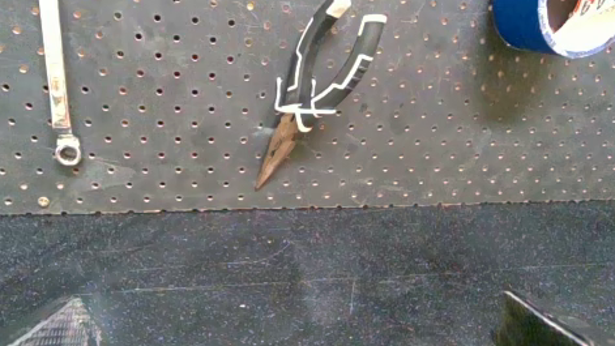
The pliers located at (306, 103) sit nine inches from the gripper's fingertips.
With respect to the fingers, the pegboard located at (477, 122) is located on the right.
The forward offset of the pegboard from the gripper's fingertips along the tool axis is twelve inches.
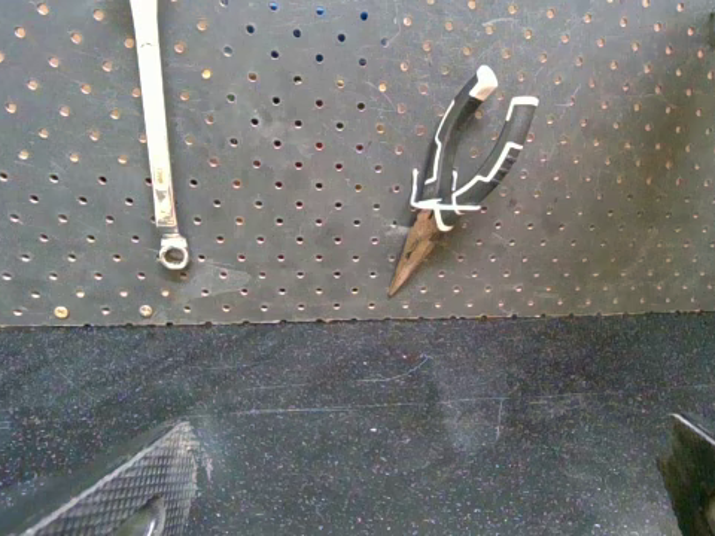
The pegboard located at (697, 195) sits fifteen inches from the gripper's fingertips.
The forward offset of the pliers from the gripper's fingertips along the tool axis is nine inches.
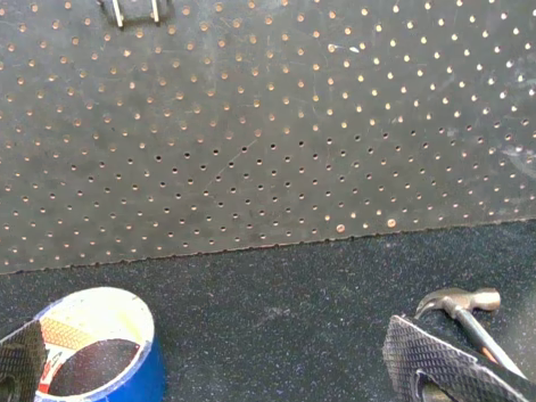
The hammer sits ten inches from the gripper's fingertips.
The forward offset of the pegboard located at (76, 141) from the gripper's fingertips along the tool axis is nine inches.
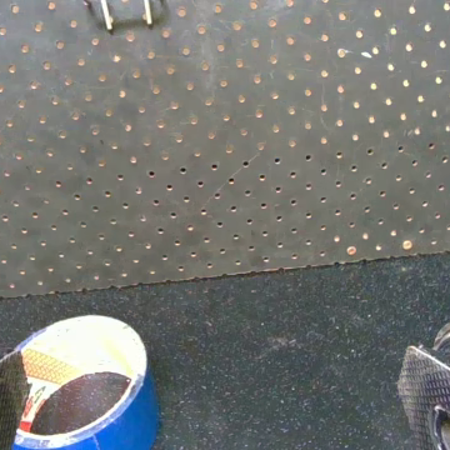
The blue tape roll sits six inches from the gripper's fingertips.
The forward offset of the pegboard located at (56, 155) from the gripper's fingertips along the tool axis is nine inches.
